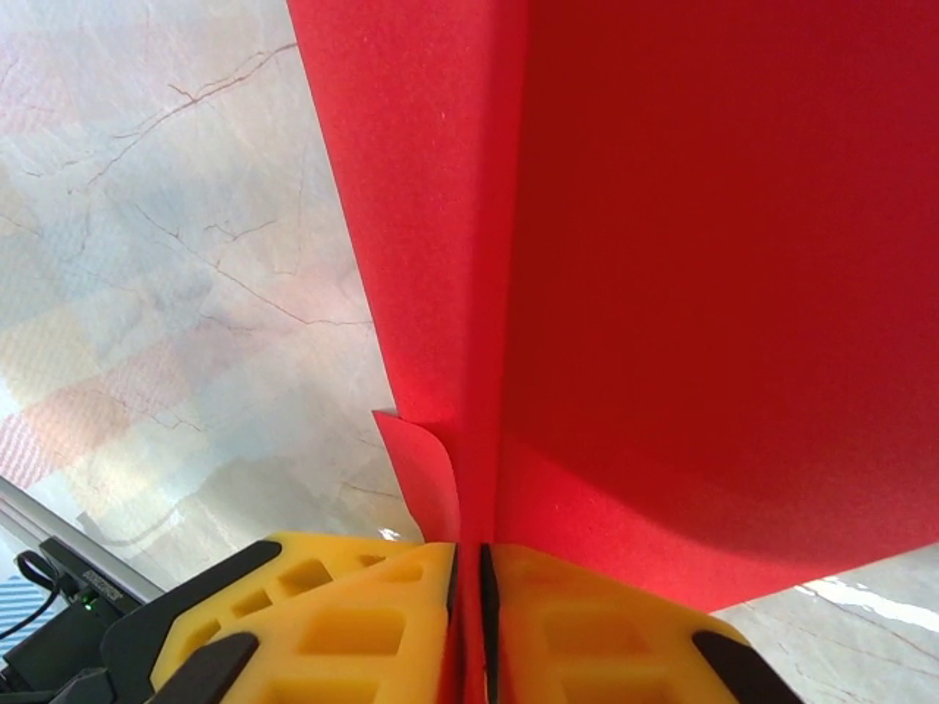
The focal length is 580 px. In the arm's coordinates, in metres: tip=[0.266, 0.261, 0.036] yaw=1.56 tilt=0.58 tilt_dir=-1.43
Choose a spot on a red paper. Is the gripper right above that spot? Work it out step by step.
Red paper: pixel (704, 294)
Spot straight below the gripper: (534, 489)
Gap right in the picture ~ 0.022 m
Gap up in the picture ~ 0.045 m
Picture right, in the arm's axes = (cos(yaw), sin(yaw)) = (cos(1.56), sin(1.56)) = (0.011, 1.000)
Picture up, in the arm's axes = (-sin(yaw), cos(yaw)) = (-1.000, 0.011)
Move = gap right * picture right + gap up * picture up = 0.022 * (0.011, 1.000) + 0.045 * (-1.000, 0.011) = (-0.045, 0.022) m
Goal = tip + move = (0.266, 0.261) + (-0.045, 0.022) = (0.221, 0.283) m
Length of the move = sqrt((-0.045)**2 + 0.022**2) = 0.050 m
Lined up (within 0.02 m)? 0.050 >= 0.02, so no
